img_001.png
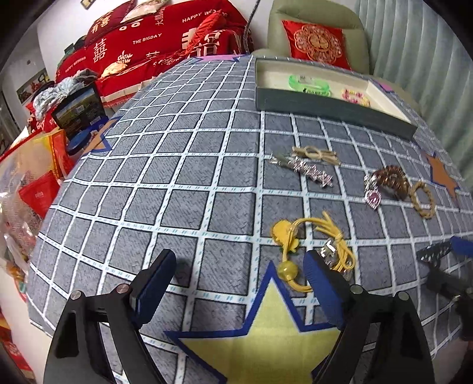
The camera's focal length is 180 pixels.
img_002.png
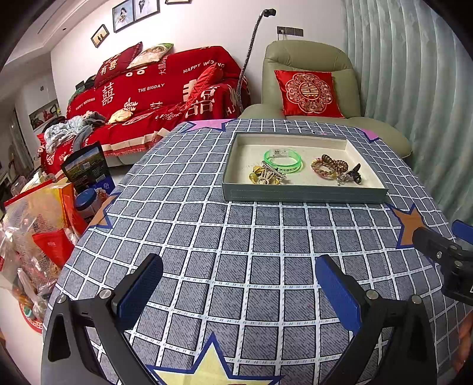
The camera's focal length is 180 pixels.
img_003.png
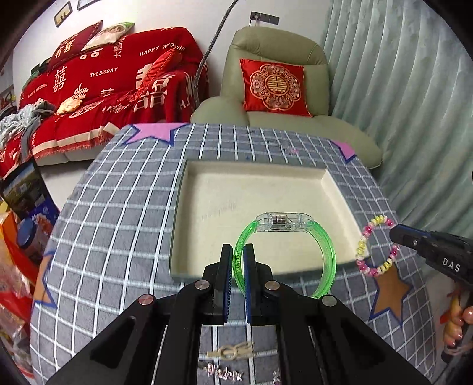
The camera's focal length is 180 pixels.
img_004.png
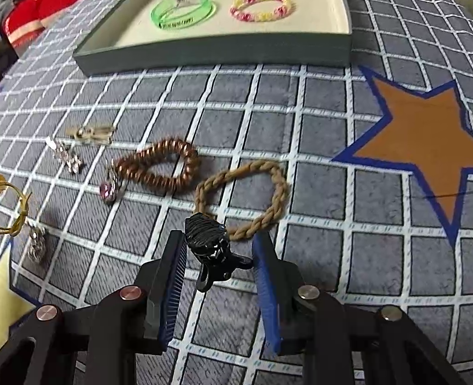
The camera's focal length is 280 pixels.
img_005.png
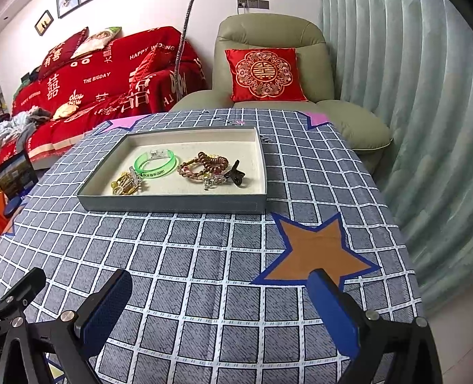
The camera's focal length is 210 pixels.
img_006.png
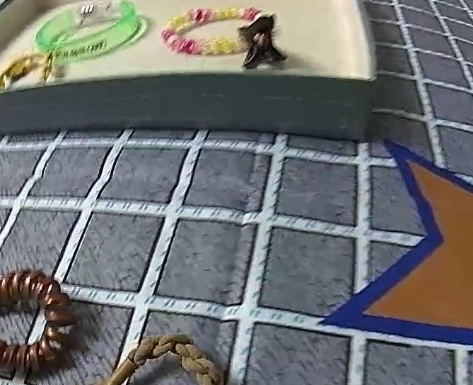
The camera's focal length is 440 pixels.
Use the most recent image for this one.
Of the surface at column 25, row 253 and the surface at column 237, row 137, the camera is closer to the surface at column 25, row 253.
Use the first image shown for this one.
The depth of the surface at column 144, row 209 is 0.145 m.
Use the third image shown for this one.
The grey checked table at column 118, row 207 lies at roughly 0.265 m from the camera.
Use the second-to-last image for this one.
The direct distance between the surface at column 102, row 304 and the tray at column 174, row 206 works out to 0.208 m.
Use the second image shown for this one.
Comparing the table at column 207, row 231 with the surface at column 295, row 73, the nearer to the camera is the table at column 207, row 231.
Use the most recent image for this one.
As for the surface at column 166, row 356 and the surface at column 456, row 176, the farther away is the surface at column 456, row 176.
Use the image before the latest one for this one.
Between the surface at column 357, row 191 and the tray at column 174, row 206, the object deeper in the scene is the surface at column 357, row 191.
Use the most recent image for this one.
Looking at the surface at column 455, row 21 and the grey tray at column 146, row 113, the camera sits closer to the grey tray at column 146, row 113.
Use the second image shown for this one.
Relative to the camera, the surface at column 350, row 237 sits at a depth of 0.221 m.
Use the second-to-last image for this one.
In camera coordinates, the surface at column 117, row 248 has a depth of 0.232 m.
